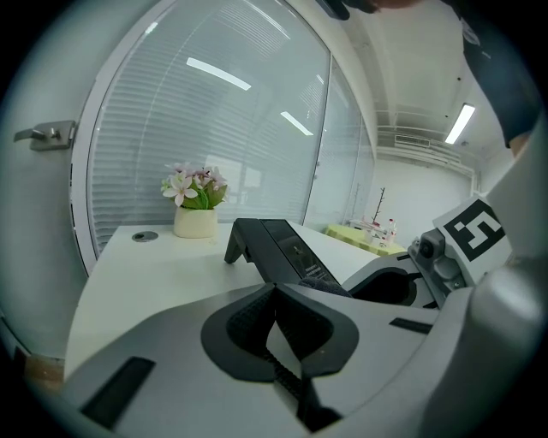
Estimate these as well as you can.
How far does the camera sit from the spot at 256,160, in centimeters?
54.0
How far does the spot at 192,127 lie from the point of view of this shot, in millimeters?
328
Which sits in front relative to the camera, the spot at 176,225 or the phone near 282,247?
phone near 282,247
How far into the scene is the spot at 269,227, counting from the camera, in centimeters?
22.3
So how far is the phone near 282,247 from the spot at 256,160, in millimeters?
471
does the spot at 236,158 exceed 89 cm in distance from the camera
No.
